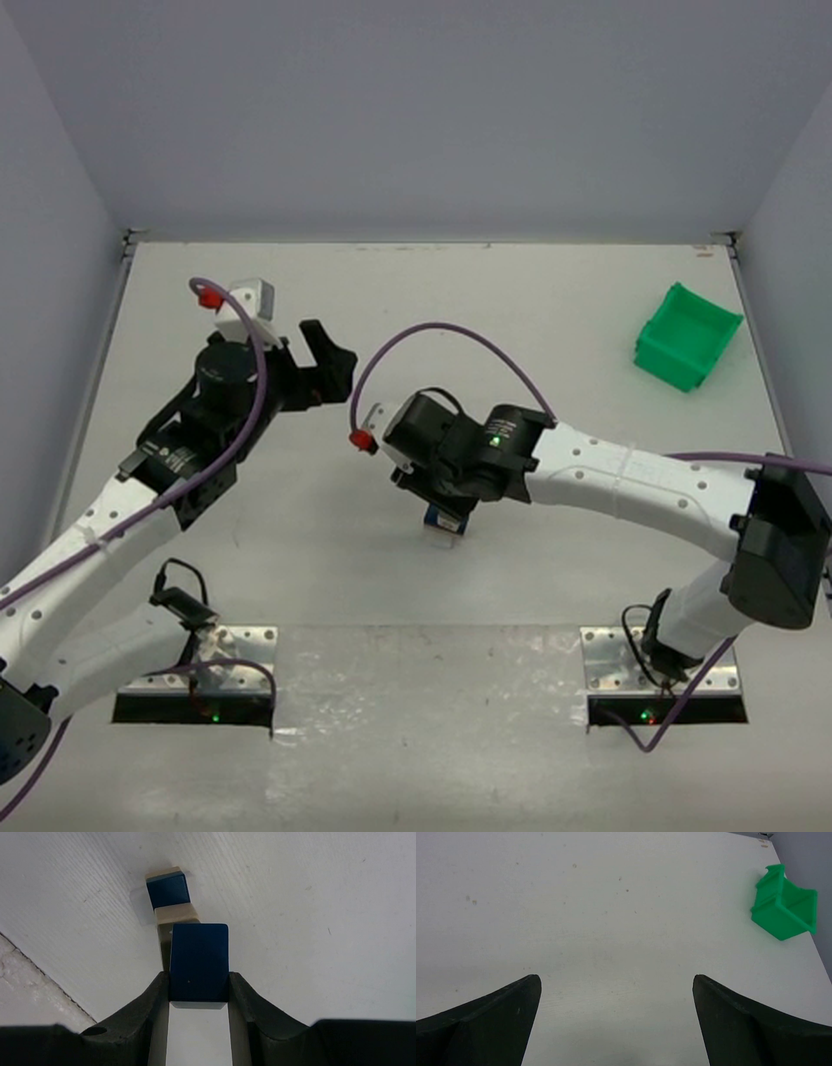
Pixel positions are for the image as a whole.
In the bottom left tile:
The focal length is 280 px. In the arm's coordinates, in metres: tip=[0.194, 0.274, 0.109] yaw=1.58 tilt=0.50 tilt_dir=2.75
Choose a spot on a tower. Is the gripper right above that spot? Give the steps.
Tower: pixel (170, 894)
Going straight down, the gripper lands at: (201, 971)
Gap right in the image ≈ -0.008 m
Gap up in the image ≈ 0.020 m
Image right, in the arm's axes = (cos(yaw), sin(yaw)) = (cos(1.58), sin(1.58)) = (-0.009, 1.000)
Image up, in the arm's axes = (-sin(yaw), cos(yaw)) = (-1.000, -0.009)
Move = gap right · image right + gap up · image up = -0.008 · (-0.009, 1.000) + 0.020 · (-1.000, -0.009) = (-0.020, -0.008) m
Goal = tip + move = (0.194, 0.274) + (-0.020, -0.008) = (0.174, 0.266) m
Distance to move = √((-0.020)² + (-0.008)²) = 0.022 m
Lined up (within 0.02 m)? 0.022 ≥ 0.02, so no
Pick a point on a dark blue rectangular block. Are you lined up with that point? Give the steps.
Dark blue rectangular block: pixel (198, 959)
Going straight down, the gripper lands at: (201, 971)
Gap right in the image ≈ -0.002 m
Gap up in the image ≈ 0.008 m
Image right, in the arm's axes = (cos(yaw), sin(yaw)) = (cos(1.58), sin(1.58)) = (-0.009, 1.000)
Image up, in the arm's axes = (-sin(yaw), cos(yaw)) = (-1.000, -0.009)
Move = gap right · image right + gap up · image up = -0.002 · (-0.009, 1.000) + 0.008 · (-1.000, -0.009) = (-0.008, -0.002) m
Goal = tip + move = (0.194, 0.274) + (-0.008, -0.002) = (0.186, 0.272) m
Distance to move = √((-0.008)² + (-0.002)²) = 0.008 m
Lined up (within 0.02 m)? 0.008 < 0.02, so yes
